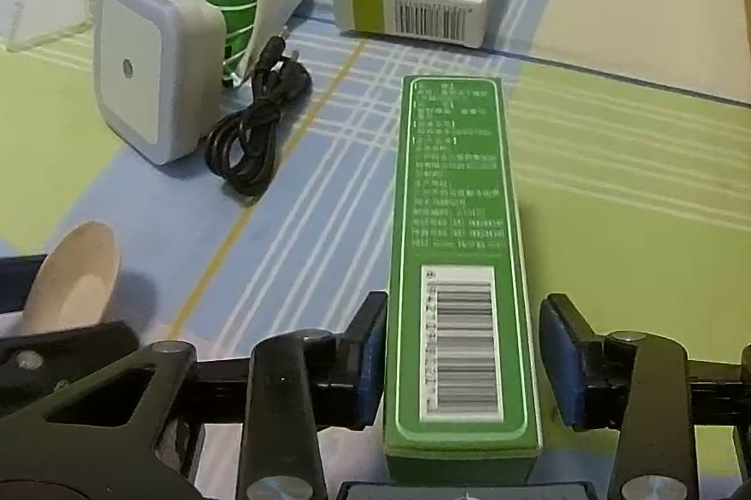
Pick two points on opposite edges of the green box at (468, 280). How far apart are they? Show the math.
True size ≈ 2.6 cm
Edge pixels: (390, 280), (524, 280)
Size in the image = 524 − 390 = 134 px
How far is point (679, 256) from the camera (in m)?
0.217
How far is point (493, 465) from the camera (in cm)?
9.9
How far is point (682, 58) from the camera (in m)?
0.298
